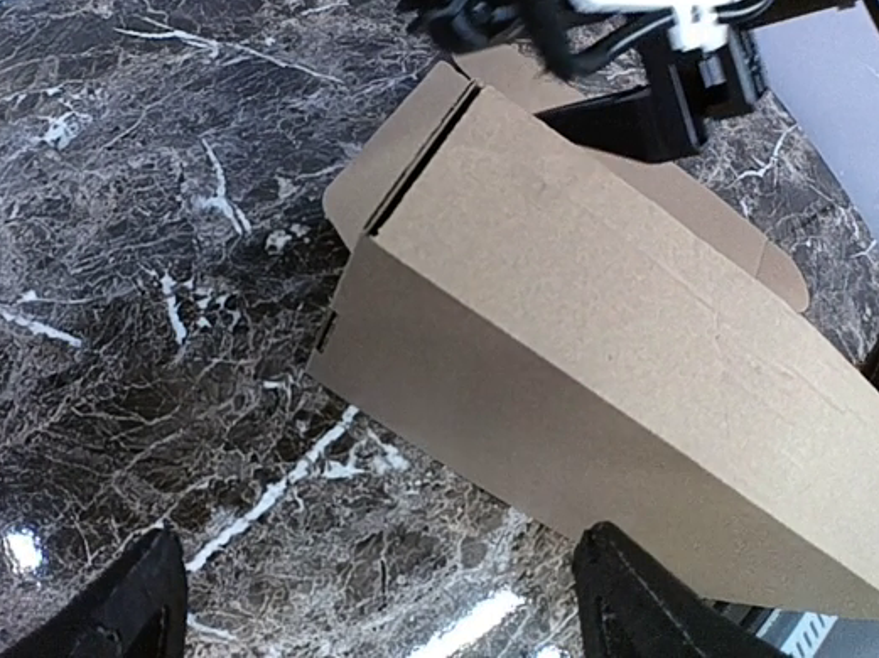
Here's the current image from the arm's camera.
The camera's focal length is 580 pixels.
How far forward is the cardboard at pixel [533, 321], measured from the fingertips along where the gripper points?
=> 55 millimetres
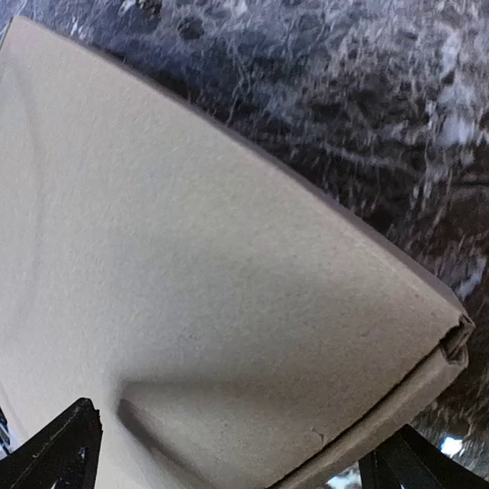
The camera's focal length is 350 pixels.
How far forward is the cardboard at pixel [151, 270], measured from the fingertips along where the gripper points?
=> 17 millimetres
